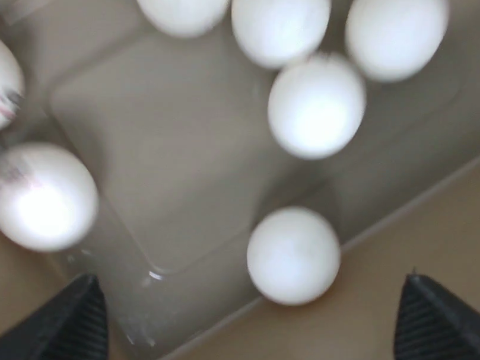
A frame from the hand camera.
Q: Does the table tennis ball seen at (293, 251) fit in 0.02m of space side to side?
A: Nope.
